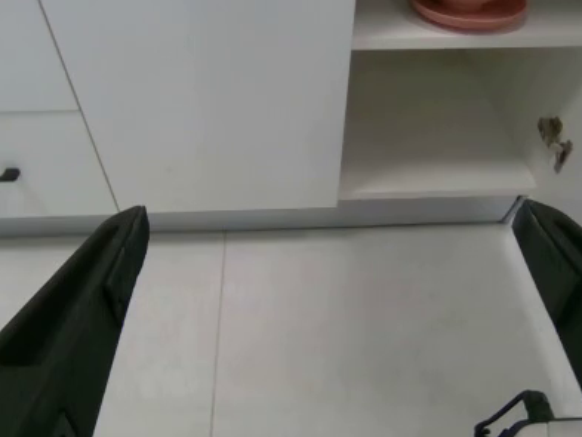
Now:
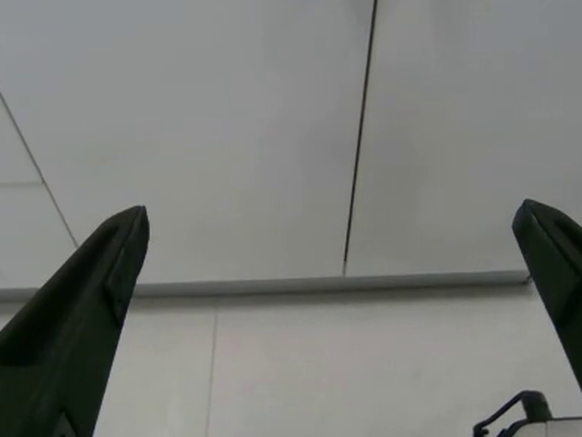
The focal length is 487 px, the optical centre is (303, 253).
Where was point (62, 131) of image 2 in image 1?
[99, 61]
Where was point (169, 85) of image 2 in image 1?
[190, 19]
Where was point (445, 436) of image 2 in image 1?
[424, 344]
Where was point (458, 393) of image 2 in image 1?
[437, 311]
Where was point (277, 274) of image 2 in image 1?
[278, 204]
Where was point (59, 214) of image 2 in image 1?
[92, 141]
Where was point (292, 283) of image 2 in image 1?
[292, 220]
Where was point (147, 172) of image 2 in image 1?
[168, 101]
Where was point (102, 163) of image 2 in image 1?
[131, 92]
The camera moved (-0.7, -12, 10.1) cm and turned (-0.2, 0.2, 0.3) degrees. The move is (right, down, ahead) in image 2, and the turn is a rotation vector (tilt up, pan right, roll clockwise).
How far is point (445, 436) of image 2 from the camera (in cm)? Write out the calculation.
In image 1: (424, 344)
Lens distortion: small
Corrected for the turn = (424, 344) rotated by (0.2, -0.2, -0.3) degrees = (423, 342)
Disparity in y = 342 − 436 = -94 px
Pixels from centre = 342 − 253 = 89 px
Depth = (focal length × move down − pixels from centre × move ahead) / disparity = (487 × (-12) − 89 × 10.1) / (-94) = (-5844 − 898.9) / (-94) = -6742.9 / (-94) = 71.7 cm
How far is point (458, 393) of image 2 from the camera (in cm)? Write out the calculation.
In image 1: (437, 311)
Lens distortion: small
Corrected for the turn = (437, 311) rotated by (0.2, -0.2, -0.3) degrees = (435, 309)
Disparity in y = 309 − 393 = -84 px
Pixels from centre = 309 − 253 = 56 px
Depth = (focal length × move down − pixels from centre × move ahead) / disparity = (487 × (-12) − 56 × 10.1) / (-84) = (-5844 − 565.6) / (-84) = -6409.6 / (-84) = 76.3 cm
